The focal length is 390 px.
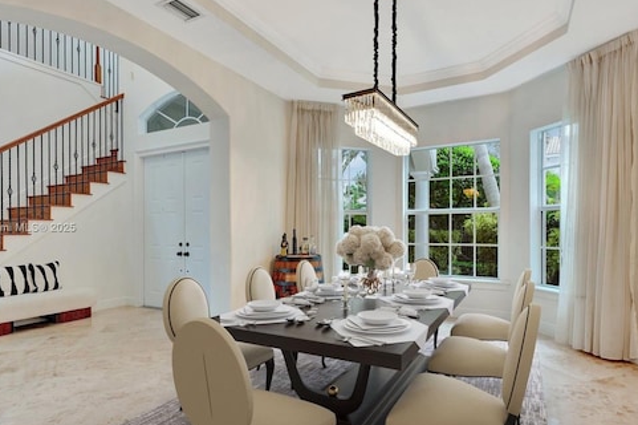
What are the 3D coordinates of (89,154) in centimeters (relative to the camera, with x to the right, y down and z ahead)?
(-375, -93, 659)

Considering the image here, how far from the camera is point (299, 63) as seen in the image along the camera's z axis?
419 cm

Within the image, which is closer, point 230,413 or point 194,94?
point 230,413

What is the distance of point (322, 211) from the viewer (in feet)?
16.8

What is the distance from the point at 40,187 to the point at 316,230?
4343 mm

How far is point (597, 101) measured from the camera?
3.53m

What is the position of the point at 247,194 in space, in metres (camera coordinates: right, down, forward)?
(-0.79, -0.19, 4.38)

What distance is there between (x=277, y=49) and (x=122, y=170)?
142 inches

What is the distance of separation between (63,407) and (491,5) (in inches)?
171

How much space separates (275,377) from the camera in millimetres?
3007

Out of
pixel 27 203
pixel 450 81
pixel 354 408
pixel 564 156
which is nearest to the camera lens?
pixel 354 408

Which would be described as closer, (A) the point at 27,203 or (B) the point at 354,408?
(B) the point at 354,408

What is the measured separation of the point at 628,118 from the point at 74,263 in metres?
6.64

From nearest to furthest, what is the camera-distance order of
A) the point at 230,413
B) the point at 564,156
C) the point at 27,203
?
1. the point at 230,413
2. the point at 564,156
3. the point at 27,203

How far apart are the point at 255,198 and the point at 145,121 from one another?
306 cm

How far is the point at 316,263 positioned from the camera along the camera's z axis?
4.56 meters

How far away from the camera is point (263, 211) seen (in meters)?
4.65

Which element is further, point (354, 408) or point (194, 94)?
point (194, 94)

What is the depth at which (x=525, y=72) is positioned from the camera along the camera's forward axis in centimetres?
413

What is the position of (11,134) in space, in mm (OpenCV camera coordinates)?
(-4486, -1121, 5927)

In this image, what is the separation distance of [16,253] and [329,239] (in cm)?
393

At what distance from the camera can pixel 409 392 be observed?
174cm

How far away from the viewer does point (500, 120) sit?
4745 mm
